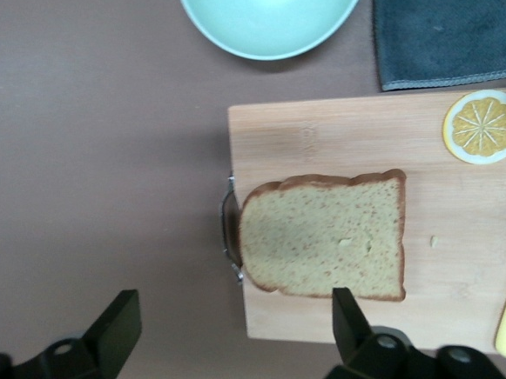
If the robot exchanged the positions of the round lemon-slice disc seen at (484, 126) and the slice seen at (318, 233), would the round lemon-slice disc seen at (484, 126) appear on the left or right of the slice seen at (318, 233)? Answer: Left.
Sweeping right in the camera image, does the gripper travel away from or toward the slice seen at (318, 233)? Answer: Toward.
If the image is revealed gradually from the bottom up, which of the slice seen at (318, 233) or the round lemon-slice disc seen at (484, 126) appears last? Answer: The round lemon-slice disc.
